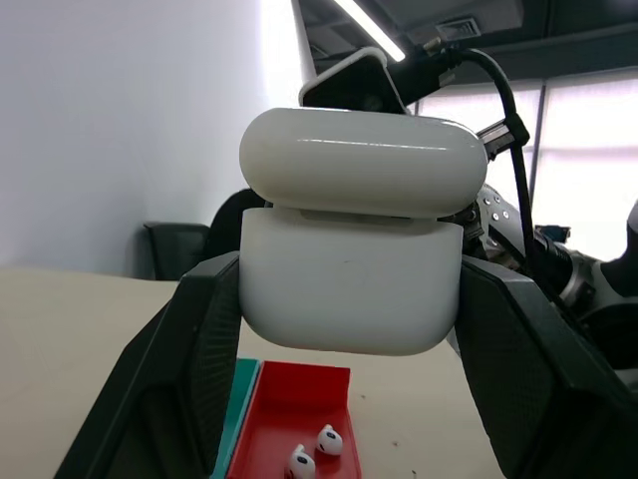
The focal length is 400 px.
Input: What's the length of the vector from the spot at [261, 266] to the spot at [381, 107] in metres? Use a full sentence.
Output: The distance from the spot at [261, 266] to the spot at [381, 107] is 0.135 m.
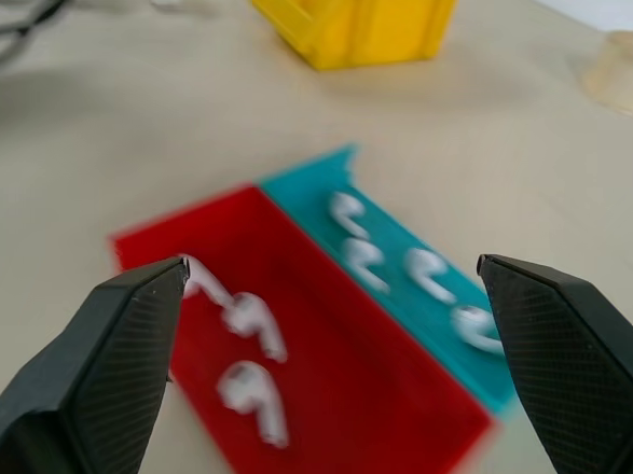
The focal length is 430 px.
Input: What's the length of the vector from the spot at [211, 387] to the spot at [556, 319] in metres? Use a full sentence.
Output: The distance from the spot at [211, 387] to the spot at [556, 319] is 0.144 m.
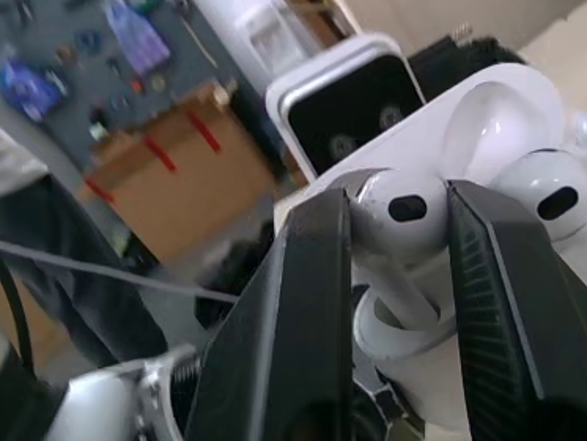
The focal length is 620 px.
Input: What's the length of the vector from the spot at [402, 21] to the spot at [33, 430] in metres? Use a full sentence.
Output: The distance from the spot at [402, 21] to the spot at [33, 430] is 0.869 m.
